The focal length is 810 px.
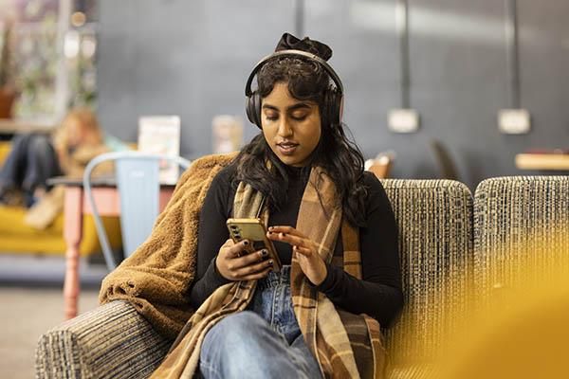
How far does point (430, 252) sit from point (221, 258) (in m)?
0.47

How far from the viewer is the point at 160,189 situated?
3.22 meters

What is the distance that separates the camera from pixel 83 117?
5.16 m

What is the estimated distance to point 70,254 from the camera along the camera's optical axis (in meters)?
3.20

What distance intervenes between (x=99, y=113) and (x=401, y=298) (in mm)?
4290

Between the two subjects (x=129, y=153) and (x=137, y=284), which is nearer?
(x=137, y=284)

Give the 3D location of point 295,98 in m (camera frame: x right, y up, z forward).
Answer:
(0.02, 0.18, 1.58)

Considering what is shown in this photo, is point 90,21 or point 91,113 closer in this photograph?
point 91,113

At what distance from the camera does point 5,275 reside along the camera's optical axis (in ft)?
18.3

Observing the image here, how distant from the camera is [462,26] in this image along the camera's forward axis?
4984mm

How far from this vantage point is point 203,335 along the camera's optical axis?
1.44 meters

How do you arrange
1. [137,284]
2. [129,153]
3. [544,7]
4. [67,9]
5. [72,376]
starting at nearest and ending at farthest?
1. [72,376]
2. [137,284]
3. [129,153]
4. [544,7]
5. [67,9]

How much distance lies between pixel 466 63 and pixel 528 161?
1.10 meters

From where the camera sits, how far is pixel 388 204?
1.67 meters

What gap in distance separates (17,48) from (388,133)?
402 cm

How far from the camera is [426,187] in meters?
1.74

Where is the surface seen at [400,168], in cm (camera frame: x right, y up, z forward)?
(72, 13, 506)

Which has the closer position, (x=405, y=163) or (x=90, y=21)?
(x=405, y=163)

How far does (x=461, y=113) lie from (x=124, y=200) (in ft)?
8.45

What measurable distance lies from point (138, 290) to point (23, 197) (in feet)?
14.3

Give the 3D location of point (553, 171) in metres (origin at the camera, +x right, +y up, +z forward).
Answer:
(1.56, 0.10, 4.70)

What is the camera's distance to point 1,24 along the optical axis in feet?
24.6

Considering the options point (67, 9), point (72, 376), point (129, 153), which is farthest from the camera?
point (67, 9)
